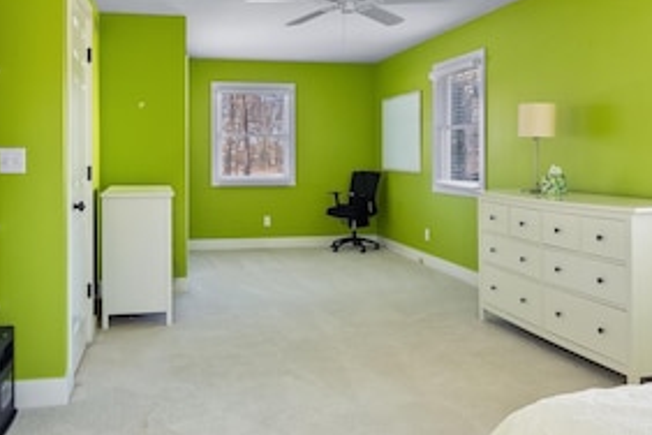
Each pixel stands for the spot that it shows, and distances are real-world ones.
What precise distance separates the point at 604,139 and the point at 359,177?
398cm

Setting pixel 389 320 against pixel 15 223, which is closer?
pixel 15 223

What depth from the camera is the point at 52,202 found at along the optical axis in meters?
2.96

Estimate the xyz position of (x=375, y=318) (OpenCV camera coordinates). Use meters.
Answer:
(0.35, 0.72, 4.79)

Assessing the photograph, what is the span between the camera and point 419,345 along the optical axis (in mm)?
4128

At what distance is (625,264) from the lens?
10.9ft

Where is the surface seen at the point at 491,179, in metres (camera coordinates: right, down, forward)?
(1.45, -0.36, 5.67)

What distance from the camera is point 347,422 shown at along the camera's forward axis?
2.96 metres

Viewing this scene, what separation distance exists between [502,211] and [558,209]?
2.14ft

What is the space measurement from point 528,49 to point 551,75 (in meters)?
0.38

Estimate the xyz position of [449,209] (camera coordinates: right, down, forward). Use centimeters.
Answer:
(123, -11, 643)

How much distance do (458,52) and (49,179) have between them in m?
4.30

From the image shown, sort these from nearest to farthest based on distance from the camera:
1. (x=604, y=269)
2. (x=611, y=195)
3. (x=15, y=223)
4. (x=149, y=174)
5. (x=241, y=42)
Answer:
(x=15, y=223) → (x=604, y=269) → (x=611, y=195) → (x=149, y=174) → (x=241, y=42)

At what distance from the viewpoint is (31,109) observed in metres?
2.87

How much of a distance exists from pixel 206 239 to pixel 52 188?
4.93m

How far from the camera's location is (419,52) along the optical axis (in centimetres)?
691

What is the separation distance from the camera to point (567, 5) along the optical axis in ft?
14.6

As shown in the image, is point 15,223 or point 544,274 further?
point 544,274

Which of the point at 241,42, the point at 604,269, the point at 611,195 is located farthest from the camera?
the point at 241,42

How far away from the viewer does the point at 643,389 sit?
151cm

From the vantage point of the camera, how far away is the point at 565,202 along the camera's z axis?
3.78 m

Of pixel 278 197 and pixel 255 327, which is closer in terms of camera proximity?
pixel 255 327

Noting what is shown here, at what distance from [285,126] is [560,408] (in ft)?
22.4
